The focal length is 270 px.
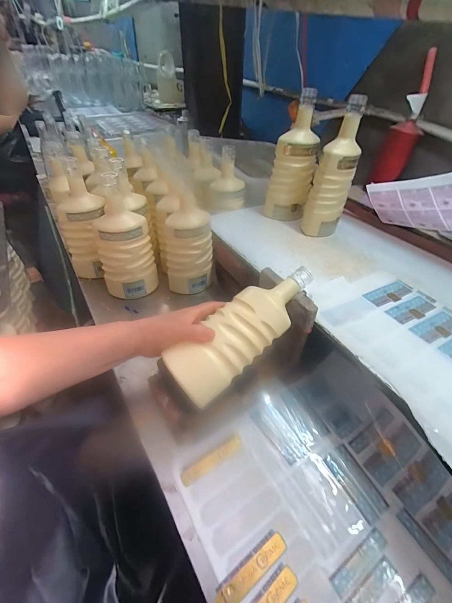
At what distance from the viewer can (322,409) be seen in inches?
17.19

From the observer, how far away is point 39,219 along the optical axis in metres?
1.62

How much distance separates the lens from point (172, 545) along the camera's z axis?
0.37m

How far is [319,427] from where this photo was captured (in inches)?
16.50

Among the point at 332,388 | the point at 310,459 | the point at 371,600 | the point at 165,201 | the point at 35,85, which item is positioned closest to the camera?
the point at 371,600

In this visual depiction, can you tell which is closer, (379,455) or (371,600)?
(371,600)

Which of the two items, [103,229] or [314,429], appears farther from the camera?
[103,229]

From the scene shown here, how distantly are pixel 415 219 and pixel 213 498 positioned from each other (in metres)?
0.72

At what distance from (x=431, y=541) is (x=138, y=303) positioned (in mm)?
605

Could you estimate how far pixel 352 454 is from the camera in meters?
0.39

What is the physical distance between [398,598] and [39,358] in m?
0.48

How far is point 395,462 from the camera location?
38.3 cm

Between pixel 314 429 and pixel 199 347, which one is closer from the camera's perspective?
pixel 199 347

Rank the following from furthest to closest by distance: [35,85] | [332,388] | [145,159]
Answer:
1. [35,85]
2. [145,159]
3. [332,388]

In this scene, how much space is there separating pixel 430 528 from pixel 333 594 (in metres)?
0.15

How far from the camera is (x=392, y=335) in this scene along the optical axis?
400mm

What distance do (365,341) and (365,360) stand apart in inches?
1.29

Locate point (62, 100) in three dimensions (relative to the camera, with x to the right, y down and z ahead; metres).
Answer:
(-0.786, -0.970, 1.322)

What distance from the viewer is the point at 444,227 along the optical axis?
63.8 centimetres

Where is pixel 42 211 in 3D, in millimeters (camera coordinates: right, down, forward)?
(-1059, -521, 1581)

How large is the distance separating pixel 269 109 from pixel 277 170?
2.953 ft

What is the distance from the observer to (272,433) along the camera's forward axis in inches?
16.05

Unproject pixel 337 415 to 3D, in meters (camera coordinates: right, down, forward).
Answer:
(0.174, 0.178, 0.428)
